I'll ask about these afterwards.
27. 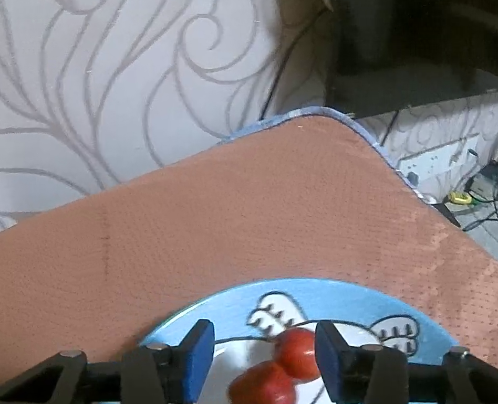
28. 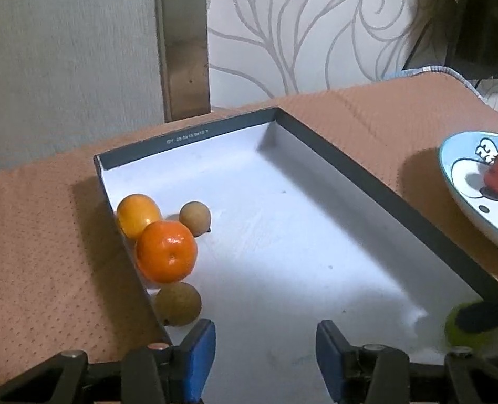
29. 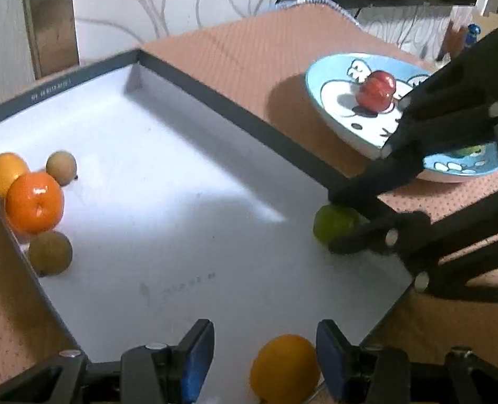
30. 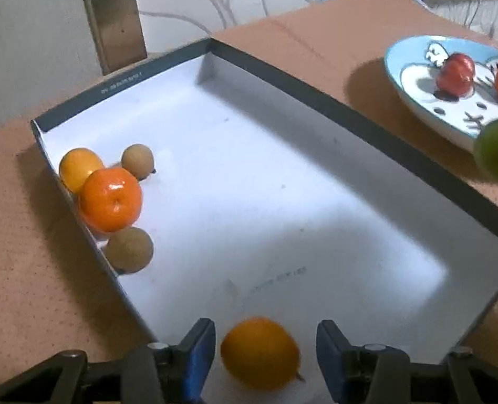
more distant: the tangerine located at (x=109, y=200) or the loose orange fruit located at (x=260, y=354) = the tangerine
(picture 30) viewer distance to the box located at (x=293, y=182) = 10.1 inches
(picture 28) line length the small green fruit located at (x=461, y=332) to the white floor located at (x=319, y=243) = 4.7 inches
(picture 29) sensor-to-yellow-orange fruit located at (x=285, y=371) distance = 6.2 inches
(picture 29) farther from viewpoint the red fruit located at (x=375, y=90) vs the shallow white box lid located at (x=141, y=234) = the red fruit
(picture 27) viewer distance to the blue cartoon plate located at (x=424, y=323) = 8.0 inches
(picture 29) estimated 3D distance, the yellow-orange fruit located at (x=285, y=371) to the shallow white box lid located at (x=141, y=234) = 4.9 inches
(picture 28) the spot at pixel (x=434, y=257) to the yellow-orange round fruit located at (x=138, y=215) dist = 7.8 inches
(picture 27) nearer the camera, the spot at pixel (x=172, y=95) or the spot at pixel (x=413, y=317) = the spot at pixel (x=413, y=317)
